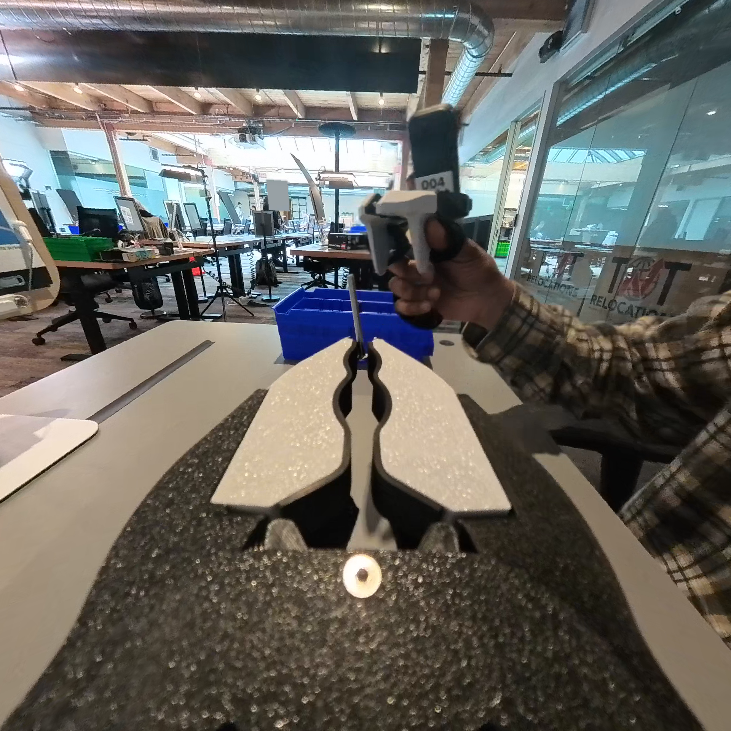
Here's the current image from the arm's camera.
Operator: Estimate how far from the lens point column 657, row 85 is. Tell me briefly.
Robot: Close to 2.10 metres.
Operator: How far into the scene is point column 87, row 67, counting from the camera? Tell me briefly.
Robot: 3.61 metres or so.
Operator: Now determine: point column 82, row 220 or point column 407, row 388, which is farther from the camera? Tell me briefly.
Robot: Probably point column 82, row 220.
Operator: i need the depth for point column 541, row 327
Tell me briefly.
Robot: 0.33 metres or so.
